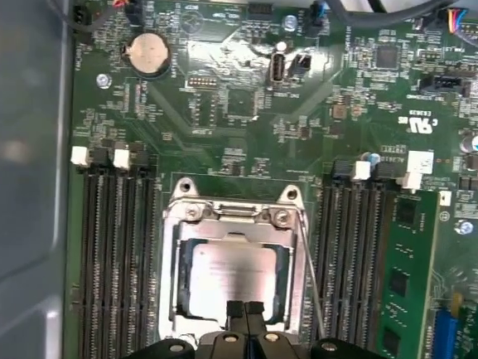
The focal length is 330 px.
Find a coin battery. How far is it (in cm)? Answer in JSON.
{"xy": [149, 53], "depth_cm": 16.4}
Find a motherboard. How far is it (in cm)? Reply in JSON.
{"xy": [236, 109], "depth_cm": 17.1}
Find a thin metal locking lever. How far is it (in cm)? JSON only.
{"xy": [313, 284], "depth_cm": 17.4}
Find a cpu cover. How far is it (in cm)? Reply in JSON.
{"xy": [236, 227], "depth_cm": 16.7}
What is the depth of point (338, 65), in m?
0.169
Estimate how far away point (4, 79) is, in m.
0.124
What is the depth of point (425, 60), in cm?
16.9
